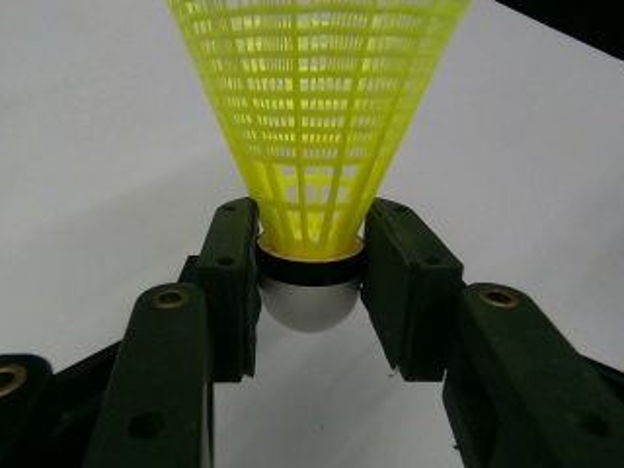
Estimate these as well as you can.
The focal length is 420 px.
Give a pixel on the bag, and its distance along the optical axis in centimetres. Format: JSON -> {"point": null, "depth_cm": null}
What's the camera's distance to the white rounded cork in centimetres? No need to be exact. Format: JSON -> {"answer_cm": 10}
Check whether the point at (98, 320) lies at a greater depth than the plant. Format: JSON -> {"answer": null}
